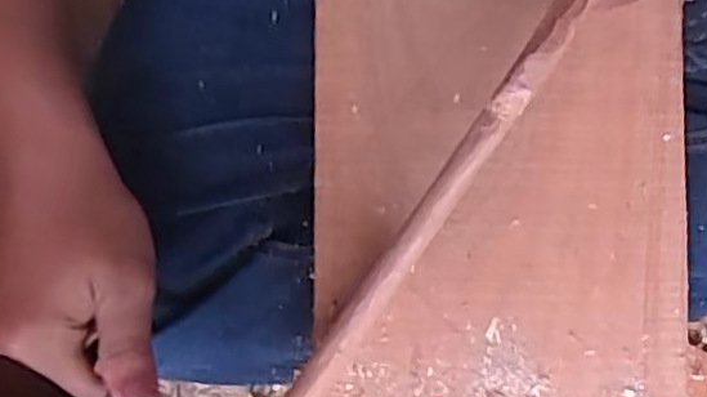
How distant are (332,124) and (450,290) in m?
0.110

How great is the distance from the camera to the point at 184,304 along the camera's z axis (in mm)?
413

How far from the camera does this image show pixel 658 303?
15.35 inches

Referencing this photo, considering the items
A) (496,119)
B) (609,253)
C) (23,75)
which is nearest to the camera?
(496,119)

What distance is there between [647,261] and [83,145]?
0.911ft

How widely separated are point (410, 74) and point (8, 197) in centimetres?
19.9

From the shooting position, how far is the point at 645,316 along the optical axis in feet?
1.280

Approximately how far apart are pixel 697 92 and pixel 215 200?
27.2 centimetres

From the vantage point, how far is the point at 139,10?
487 millimetres

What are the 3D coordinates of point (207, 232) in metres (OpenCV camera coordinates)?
(-0.073, 0.018, 0.422)

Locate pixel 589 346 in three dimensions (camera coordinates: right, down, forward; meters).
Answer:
(0.125, 0.079, 0.393)

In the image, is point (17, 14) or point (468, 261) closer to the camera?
point (17, 14)

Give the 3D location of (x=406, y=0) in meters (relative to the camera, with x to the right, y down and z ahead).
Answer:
(0.031, -0.108, 0.431)

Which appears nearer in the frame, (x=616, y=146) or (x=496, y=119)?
(x=496, y=119)

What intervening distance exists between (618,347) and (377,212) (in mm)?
148

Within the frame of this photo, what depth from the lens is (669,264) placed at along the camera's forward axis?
1.286ft

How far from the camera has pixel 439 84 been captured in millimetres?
421

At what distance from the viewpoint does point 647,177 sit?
0.398m

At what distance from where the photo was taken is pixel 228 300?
0.418 meters

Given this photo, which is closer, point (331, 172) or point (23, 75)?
point (23, 75)

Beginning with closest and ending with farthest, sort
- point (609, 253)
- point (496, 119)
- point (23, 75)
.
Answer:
point (496, 119)
point (23, 75)
point (609, 253)

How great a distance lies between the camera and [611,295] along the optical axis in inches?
15.56

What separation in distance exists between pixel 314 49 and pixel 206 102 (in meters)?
0.065
